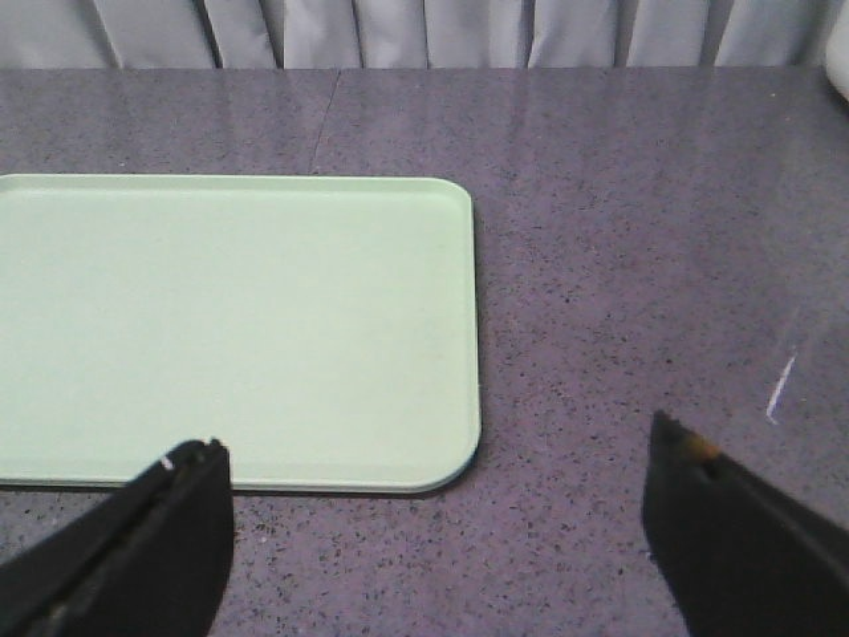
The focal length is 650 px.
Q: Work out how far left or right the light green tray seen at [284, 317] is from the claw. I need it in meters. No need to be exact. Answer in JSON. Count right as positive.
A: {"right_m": -0.09}
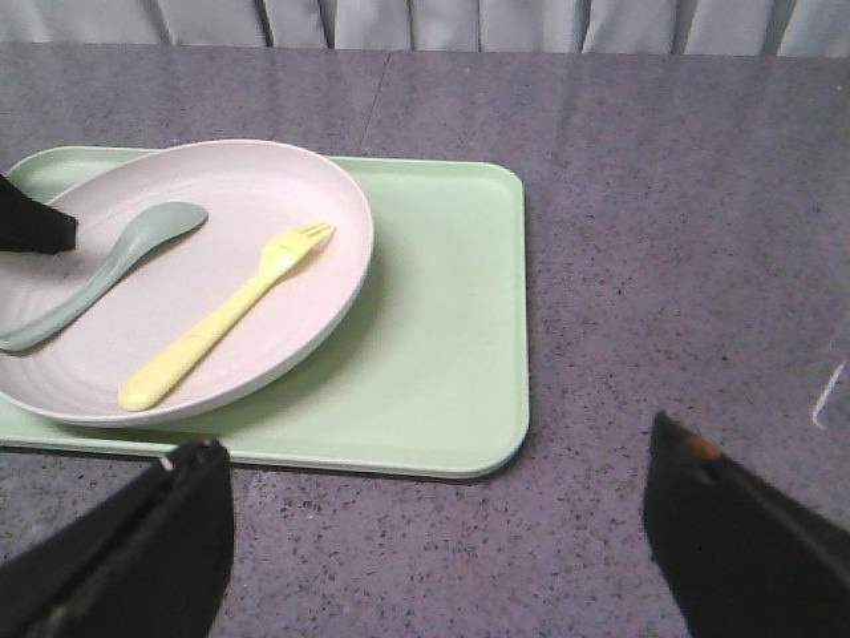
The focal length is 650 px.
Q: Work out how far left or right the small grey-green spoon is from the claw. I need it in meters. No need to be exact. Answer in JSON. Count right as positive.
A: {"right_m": -0.17}
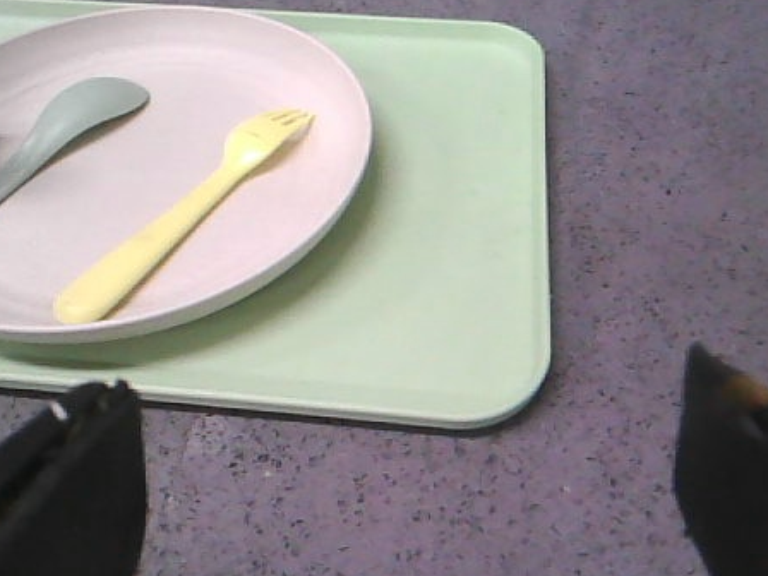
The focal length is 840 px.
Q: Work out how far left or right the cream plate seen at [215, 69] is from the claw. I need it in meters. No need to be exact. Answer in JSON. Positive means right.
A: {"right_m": -0.10}
